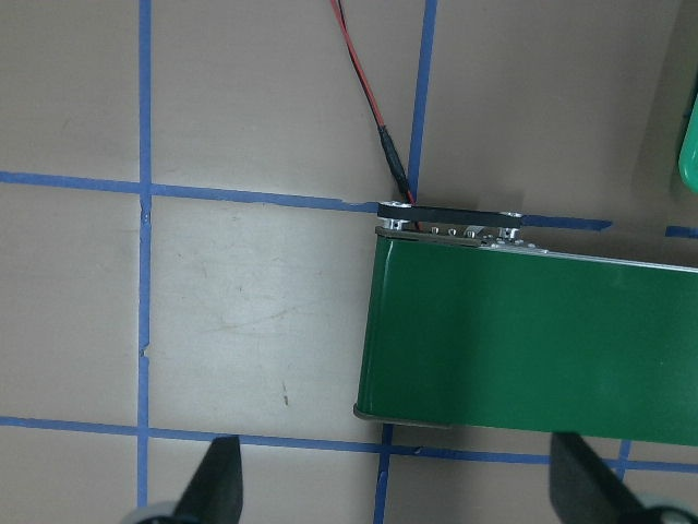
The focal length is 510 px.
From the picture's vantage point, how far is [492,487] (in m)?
0.51

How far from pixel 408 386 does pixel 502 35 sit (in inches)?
12.07

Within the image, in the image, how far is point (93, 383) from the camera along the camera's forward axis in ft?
1.60

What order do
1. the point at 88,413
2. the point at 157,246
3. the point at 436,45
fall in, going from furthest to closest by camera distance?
the point at 88,413, the point at 157,246, the point at 436,45

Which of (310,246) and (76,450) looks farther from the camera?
(76,450)

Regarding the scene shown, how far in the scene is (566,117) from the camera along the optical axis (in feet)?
1.46

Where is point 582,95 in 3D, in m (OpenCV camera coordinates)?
(0.201, -0.147, 0.440)

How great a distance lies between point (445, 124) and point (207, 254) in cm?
24.3

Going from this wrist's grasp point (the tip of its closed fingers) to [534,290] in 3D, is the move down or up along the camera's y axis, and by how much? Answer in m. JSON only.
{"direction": "up", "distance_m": 0.036}

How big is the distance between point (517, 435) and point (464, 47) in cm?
36.8

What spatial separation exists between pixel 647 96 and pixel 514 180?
13.4 cm

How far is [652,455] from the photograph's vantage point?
0.51 m

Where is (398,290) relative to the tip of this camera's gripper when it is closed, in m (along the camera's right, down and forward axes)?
(0.024, -0.036, 0.240)

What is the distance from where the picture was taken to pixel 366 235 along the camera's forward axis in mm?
462

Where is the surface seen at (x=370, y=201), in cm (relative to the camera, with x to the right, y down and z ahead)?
(1.6, -5.6, 45.6)

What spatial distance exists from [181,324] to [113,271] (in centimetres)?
7.8

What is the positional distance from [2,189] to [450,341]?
0.41 m

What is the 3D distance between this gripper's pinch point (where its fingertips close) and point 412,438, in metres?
0.36

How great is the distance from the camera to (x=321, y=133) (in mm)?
444

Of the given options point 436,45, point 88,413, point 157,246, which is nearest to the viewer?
point 436,45

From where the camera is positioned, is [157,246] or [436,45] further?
[157,246]

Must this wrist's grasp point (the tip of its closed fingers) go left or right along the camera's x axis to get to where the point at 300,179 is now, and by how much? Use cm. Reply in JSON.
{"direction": "left", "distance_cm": 5.8}

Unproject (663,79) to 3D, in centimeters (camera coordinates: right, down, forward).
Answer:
(27.1, -16.1, 43.8)

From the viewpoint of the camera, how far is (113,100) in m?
0.44

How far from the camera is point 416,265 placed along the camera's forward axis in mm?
396

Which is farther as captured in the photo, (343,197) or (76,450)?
(76,450)

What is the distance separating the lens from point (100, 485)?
50.8 centimetres
